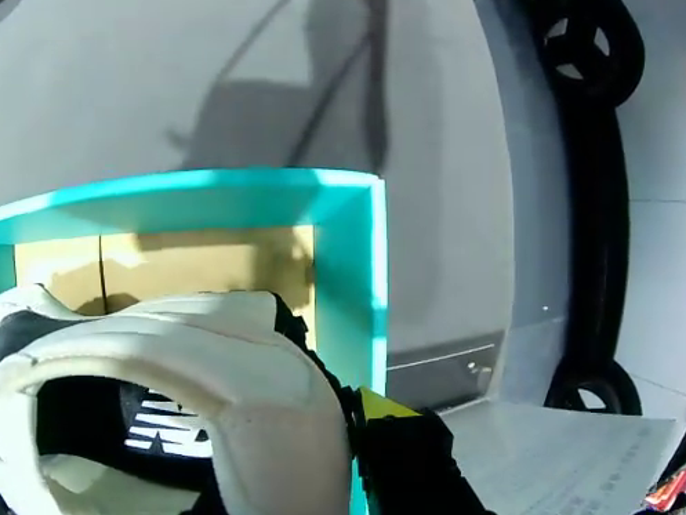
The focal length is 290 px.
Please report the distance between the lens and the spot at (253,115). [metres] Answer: 0.254 m
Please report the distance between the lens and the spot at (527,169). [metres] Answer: 1.387 m
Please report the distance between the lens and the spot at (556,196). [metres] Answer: 1.490 m
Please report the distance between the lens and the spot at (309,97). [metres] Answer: 0.270 m
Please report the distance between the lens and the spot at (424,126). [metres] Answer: 0.312 m
